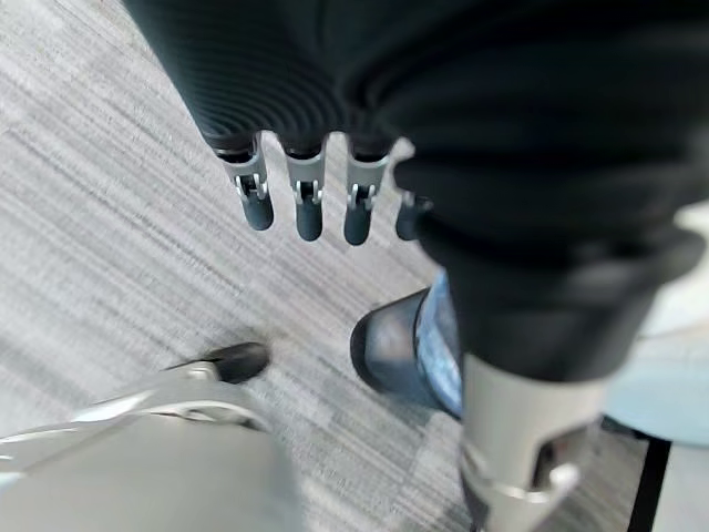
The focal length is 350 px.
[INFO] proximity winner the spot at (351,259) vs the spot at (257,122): The spot at (257,122).
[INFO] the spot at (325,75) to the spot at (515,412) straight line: 6.9 cm.
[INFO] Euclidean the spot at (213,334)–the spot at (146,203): 23.3 cm.
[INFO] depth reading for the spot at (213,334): 56.1 cm.
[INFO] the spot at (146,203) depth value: 55.3 cm.
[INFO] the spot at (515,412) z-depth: 6.3 cm.
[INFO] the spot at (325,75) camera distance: 6.0 cm.
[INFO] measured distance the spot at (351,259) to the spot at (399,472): 39.9 cm.
